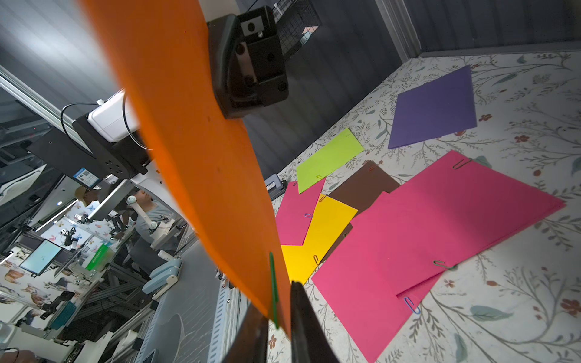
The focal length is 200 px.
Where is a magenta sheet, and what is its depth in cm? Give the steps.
Position in the image: (452, 212)
Edges: (431, 165), (479, 252)
Size in the image = sqrt((479 - 431)^2 + (252 - 165)^2) = 99 px
True size ≈ 15.2 cm
Distance from the camera = focal length * true size / size in the image = 200 * 15.2 / 99 = 30.7 cm
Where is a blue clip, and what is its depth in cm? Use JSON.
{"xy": [406, 299], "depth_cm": 26.4}
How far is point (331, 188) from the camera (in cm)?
51.7
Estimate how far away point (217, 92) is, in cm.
10.7
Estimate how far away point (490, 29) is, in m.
0.45
